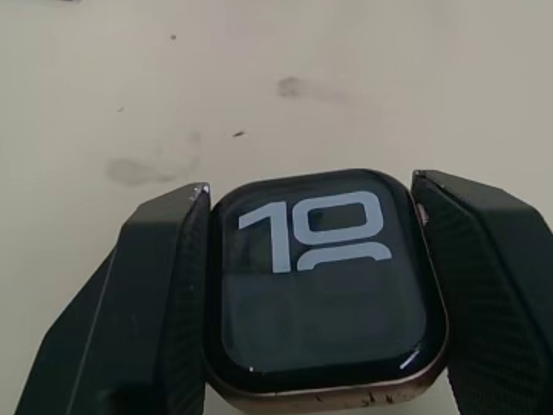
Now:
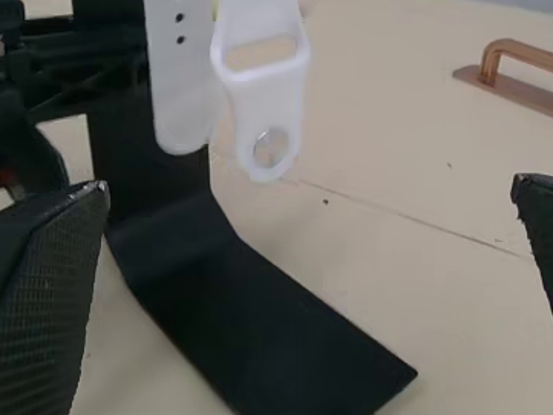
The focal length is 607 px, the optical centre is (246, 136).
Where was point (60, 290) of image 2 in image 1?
on the gripper
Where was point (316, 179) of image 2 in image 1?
out of view
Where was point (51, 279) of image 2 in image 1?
on the gripper
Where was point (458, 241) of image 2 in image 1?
out of view
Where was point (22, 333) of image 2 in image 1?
on the gripper
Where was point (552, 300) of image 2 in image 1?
on the gripper
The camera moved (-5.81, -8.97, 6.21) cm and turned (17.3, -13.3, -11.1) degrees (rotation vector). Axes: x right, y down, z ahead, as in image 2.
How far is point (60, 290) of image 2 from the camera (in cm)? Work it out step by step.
Same point in image 1: it moves with the camera, so can't triangulate
Estimated depth ≈ 8.0 cm
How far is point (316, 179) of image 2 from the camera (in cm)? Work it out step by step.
Same point in image 1: out of view, so can't triangulate
Estimated depth ≈ 30.5 cm
